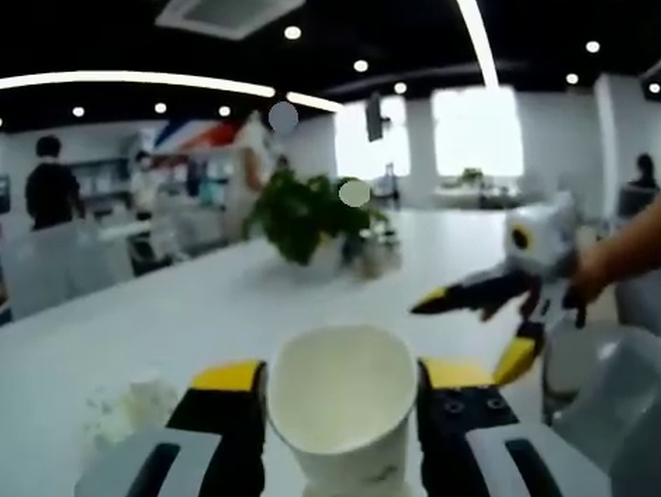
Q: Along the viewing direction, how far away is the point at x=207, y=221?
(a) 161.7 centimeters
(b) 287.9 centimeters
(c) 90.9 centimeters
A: (b) 287.9 centimeters
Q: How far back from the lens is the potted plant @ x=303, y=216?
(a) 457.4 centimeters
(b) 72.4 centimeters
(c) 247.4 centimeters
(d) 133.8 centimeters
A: (b) 72.4 centimeters
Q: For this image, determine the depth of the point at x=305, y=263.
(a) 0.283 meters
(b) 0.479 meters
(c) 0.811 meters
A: (c) 0.811 meters
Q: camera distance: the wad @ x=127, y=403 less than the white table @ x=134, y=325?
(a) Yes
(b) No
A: (a) Yes
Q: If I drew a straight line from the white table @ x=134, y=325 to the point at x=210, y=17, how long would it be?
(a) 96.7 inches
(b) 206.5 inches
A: (a) 96.7 inches
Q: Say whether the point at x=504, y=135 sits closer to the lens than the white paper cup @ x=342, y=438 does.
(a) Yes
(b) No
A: (b) No
